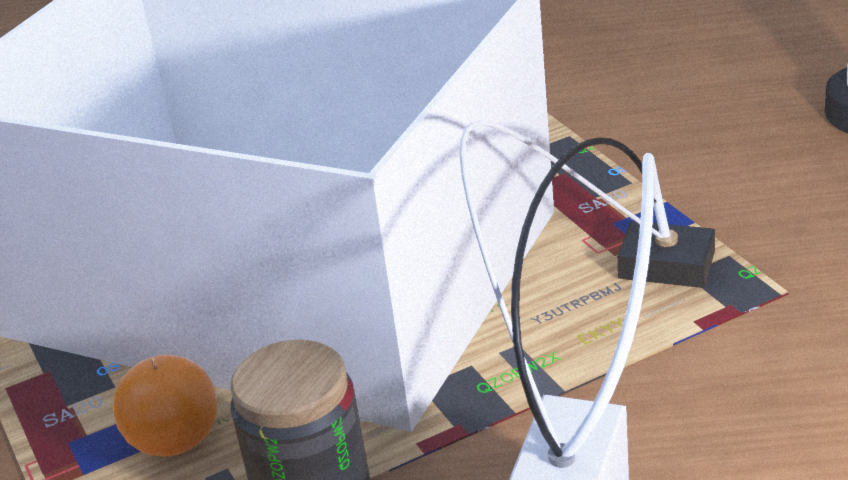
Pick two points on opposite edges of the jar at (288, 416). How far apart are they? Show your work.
Real span ≈ 8.0 cm
Edge pixels: (235, 426), (356, 404)
Span in pixels = √((356 - 235)² + (426 - 404)²) = 123 px
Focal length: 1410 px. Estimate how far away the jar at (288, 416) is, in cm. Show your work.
Depth = focal length · real span / span in pixels = 1410 · 8.0 / 123 = 91.7 cm
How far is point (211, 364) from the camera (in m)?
1.09
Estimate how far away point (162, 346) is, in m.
1.11
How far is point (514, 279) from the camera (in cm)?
83.0
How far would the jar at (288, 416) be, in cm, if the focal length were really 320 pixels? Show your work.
Depth = focal length · real span / span in pixels = 320 · 8.0 / 123 = 20.8 cm
